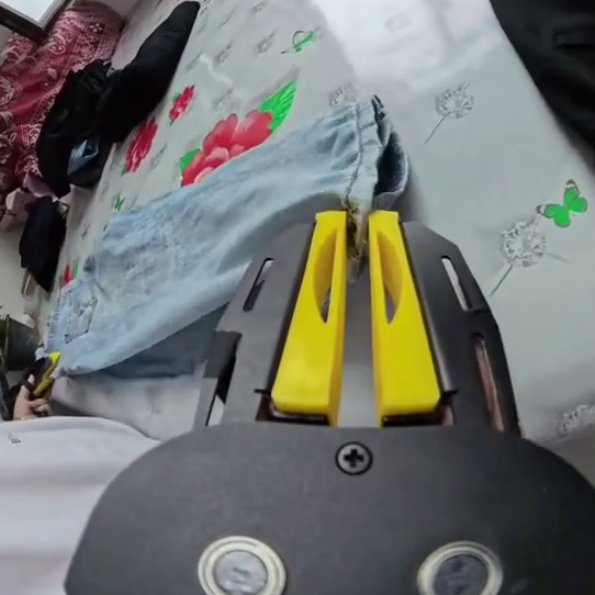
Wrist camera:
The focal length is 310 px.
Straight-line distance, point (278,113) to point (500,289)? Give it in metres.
~0.375 metres
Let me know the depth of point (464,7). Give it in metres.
~0.233 metres
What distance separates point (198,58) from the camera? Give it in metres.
~0.609 metres
